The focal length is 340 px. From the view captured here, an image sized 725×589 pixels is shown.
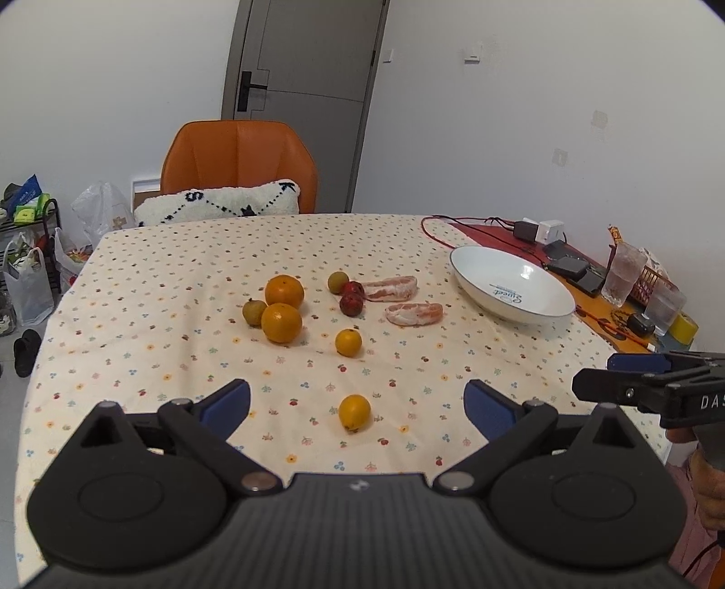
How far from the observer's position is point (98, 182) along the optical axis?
120.9 centimetres

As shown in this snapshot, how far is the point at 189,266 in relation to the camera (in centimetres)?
40.4

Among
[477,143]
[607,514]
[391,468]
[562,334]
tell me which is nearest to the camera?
[607,514]

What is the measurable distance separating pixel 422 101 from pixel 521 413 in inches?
66.84

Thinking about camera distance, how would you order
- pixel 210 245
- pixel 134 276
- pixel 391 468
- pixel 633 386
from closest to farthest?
pixel 633 386, pixel 391 468, pixel 134 276, pixel 210 245

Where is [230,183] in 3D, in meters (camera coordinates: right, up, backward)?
(-0.384, 0.357, -0.918)

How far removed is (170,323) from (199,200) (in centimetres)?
58.7

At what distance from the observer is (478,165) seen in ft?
3.973

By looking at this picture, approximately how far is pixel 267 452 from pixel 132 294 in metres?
0.259

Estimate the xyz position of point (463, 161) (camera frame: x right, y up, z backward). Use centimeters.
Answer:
(43.7, 59.1, -127.7)

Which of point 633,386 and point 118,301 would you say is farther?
point 118,301

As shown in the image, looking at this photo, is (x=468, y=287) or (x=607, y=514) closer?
(x=607, y=514)

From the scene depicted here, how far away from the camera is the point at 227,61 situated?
53.00 inches

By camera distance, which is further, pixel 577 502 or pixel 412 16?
pixel 412 16

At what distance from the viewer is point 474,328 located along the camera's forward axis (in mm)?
393

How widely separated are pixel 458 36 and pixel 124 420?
1687 mm

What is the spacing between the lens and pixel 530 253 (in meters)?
0.704

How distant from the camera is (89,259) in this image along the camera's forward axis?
0.372m

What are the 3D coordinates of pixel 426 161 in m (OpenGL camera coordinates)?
(0.320, 0.674, -1.484)

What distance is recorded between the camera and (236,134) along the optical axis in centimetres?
89.3

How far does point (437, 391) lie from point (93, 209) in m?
1.730

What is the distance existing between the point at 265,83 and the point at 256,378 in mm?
1822

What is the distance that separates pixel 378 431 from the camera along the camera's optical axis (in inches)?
9.59
